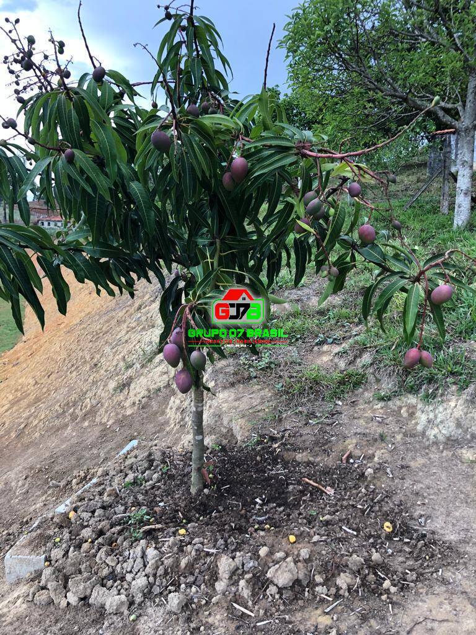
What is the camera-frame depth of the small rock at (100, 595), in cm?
169.8
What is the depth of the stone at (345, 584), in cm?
156.5
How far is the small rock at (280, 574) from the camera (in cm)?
160.8
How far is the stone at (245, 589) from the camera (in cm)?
160.1
